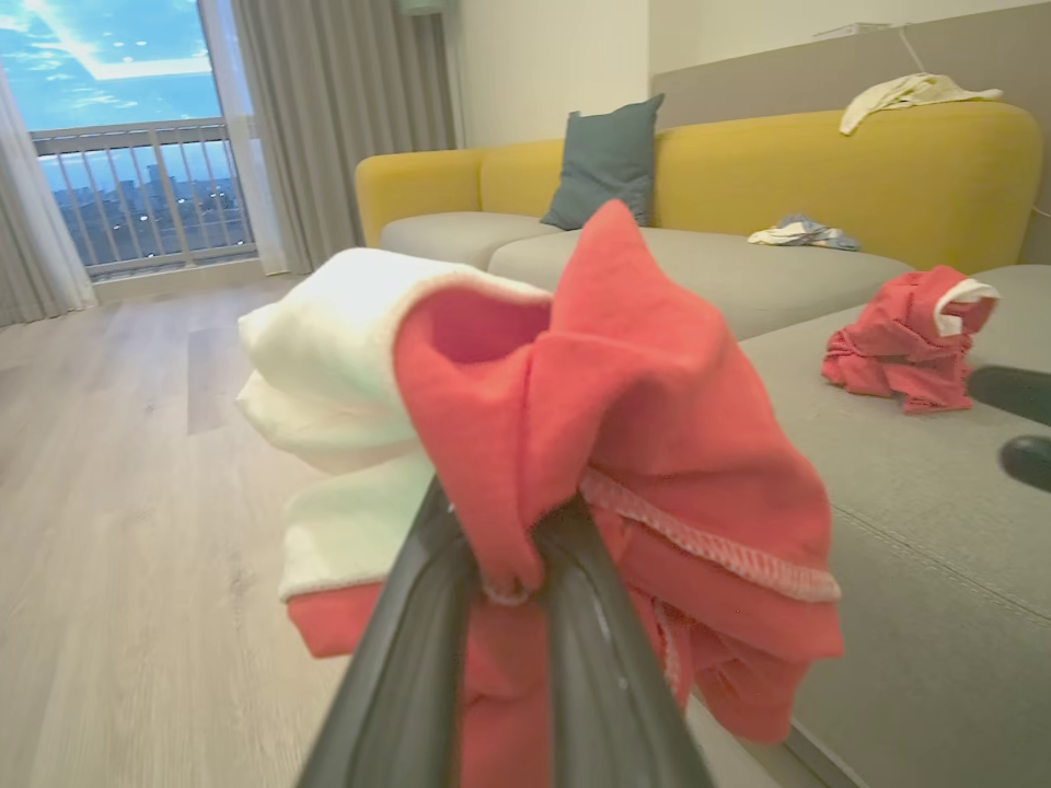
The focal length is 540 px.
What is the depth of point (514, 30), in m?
2.945
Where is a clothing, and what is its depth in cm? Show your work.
Location: (894, 357)
Opposite edges: (893, 396), (926, 272)
Span in pixels = √((926 − 893)² + (396 − 272)²) = 128 px
Actual span ≈ 11.5 cm
Depth = focal length × actual span ÷ span in pixels = 540 × 11.5 ÷ 128 = 48.5 cm
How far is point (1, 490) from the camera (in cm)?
117.7
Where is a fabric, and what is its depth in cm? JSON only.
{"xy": [607, 160], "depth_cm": 187.0}
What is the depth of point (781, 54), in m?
1.644
